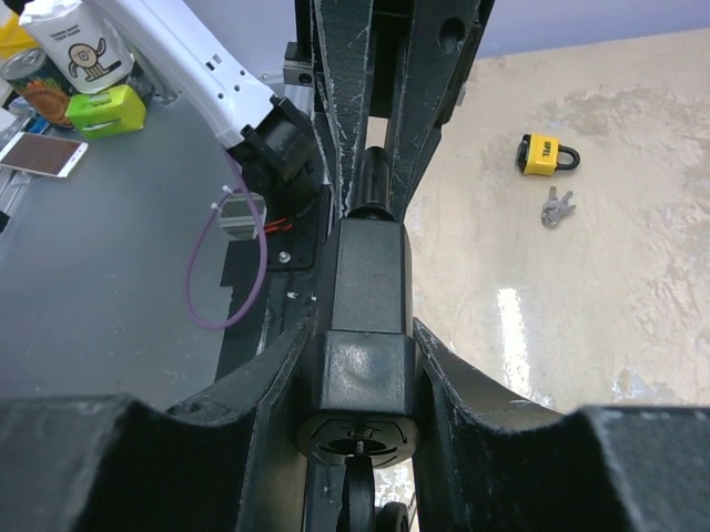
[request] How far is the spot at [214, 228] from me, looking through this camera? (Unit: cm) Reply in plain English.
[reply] I'd say 58cm.
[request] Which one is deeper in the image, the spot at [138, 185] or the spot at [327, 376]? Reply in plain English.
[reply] the spot at [138, 185]
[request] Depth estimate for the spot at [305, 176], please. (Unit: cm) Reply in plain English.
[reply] The spot at [305, 176] sits about 52cm away.
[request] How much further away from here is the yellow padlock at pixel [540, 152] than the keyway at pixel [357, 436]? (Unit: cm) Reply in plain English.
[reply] The yellow padlock at pixel [540, 152] sits 43cm further back.
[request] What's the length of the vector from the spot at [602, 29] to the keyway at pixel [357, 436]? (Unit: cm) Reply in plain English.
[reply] The distance is about 75cm.
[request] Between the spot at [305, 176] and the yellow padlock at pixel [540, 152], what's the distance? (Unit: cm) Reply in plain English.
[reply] approx 28cm
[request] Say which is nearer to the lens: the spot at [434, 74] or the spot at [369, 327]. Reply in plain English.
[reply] The spot at [369, 327], it seems.
